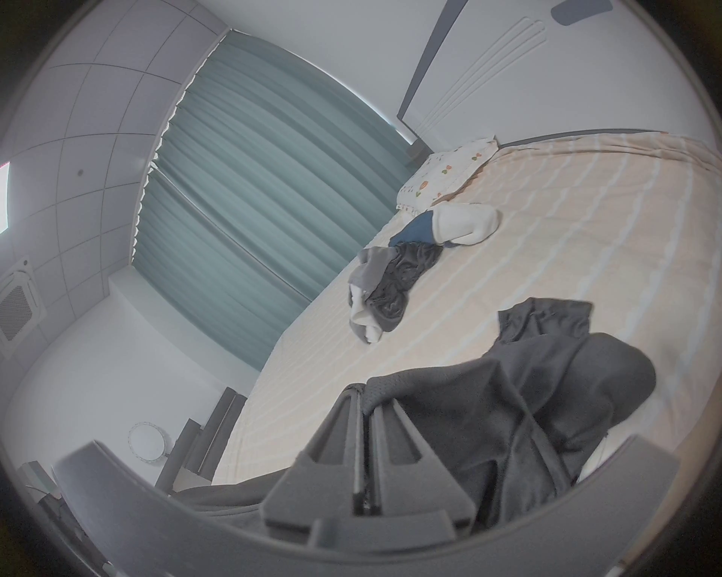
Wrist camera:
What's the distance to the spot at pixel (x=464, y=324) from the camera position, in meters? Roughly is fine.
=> 0.29m, roughly.
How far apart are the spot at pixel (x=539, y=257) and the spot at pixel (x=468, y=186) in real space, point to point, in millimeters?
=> Just about 527mm.
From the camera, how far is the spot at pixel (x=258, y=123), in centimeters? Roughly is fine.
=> The depth is 123cm.
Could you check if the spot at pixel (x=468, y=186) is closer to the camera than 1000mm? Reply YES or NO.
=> YES
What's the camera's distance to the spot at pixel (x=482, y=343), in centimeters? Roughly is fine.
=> 24cm.
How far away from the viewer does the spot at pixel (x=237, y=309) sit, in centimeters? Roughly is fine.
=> Around 212cm.
